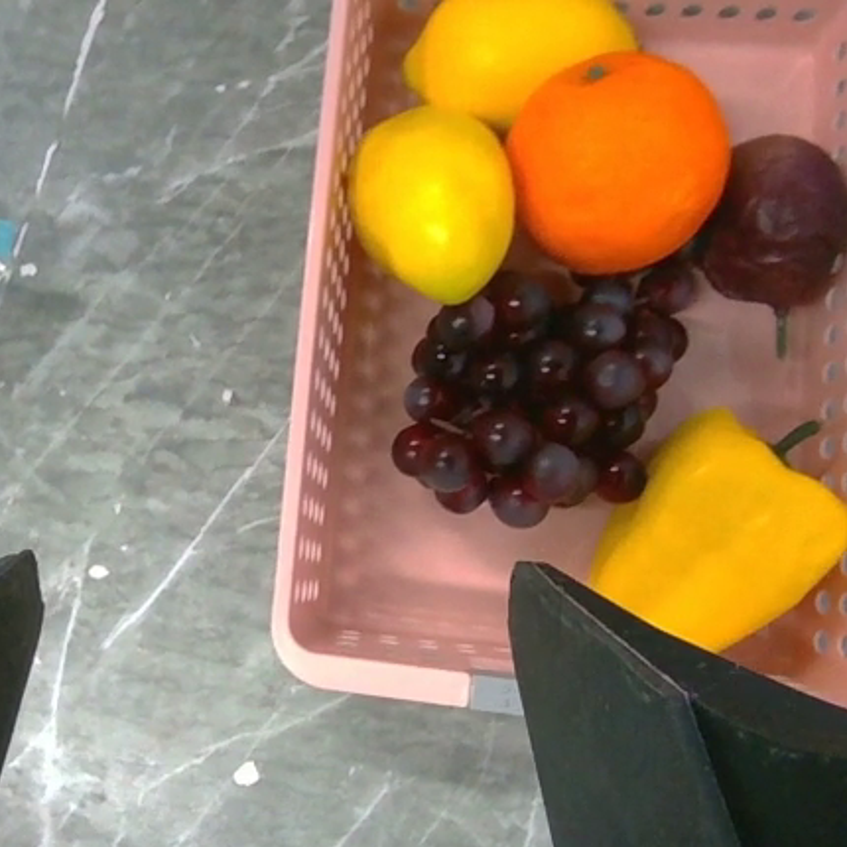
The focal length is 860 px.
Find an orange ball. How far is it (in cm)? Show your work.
Position in the image: (619, 142)
Edges: (601, 55), (641, 266)
Span in the image = √((641 − 601)² + (266 − 55)²) = 215 px
Physical span ≈ 7.2 cm
Depth = focal length × physical span ÷ span in the image = 860 × 7.2 ÷ 215 = 28.8 cm
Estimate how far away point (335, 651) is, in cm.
28.6
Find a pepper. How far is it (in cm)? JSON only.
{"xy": [729, 540], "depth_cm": 27.9}
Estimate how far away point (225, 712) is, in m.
0.36
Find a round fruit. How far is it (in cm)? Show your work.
Position in the image: (428, 172)
Edges: (351, 205), (513, 205)
Span in the image = 513 − 351 = 162 px
Physical span ≈ 5.6 cm
Depth = focal length × physical span ÷ span in the image = 860 × 5.6 ÷ 162 = 29.7 cm
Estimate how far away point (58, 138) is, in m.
0.40
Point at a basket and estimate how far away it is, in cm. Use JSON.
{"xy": [822, 69], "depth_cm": 35.6}
